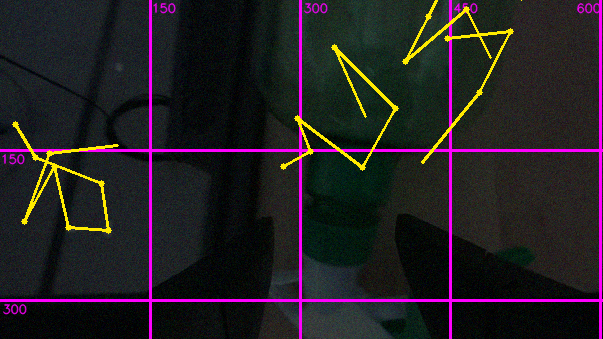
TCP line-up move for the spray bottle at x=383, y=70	13 mm right; 53 mm up.
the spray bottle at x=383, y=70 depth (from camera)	90 mm.
